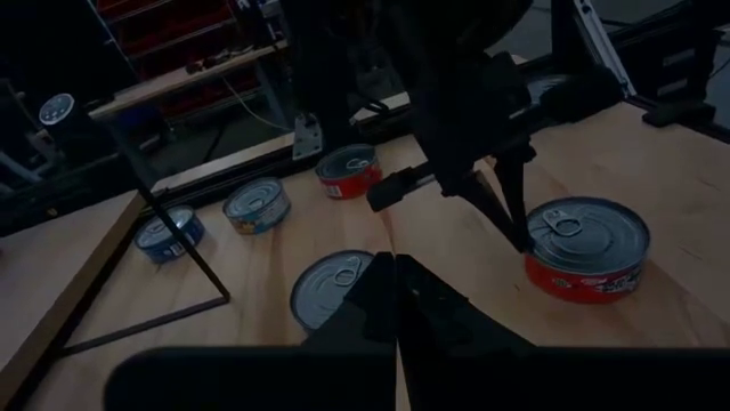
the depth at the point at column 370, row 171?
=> 45.8 centimeters or so.
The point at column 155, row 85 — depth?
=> The depth is 238.5 centimeters.
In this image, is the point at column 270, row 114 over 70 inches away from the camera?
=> yes
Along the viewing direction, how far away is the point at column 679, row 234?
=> About 28.4 centimeters from the camera.
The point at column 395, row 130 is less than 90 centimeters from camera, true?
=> yes
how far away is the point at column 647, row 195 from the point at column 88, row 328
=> About 59.0 centimeters, straight-line.
